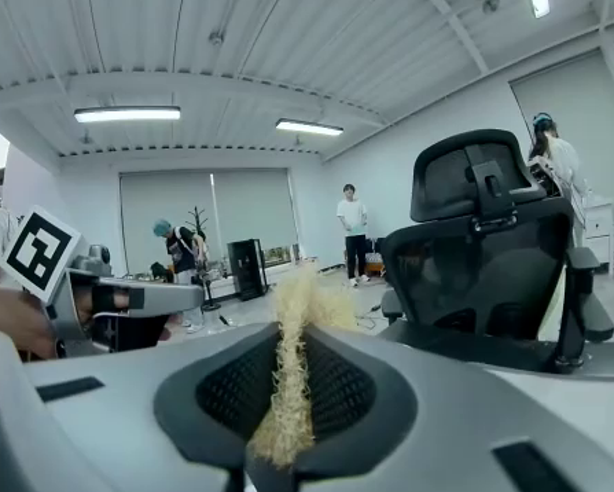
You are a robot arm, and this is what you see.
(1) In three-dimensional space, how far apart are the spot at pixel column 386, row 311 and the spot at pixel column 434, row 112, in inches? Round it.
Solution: ~136 in
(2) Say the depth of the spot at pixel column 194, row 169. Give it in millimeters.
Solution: ~3466 mm
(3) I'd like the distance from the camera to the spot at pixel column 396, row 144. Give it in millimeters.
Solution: ~3326 mm
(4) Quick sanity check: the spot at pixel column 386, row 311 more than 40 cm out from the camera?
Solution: Yes
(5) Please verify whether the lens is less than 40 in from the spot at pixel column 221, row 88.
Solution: No
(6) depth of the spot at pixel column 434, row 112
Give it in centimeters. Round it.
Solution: ~261 cm
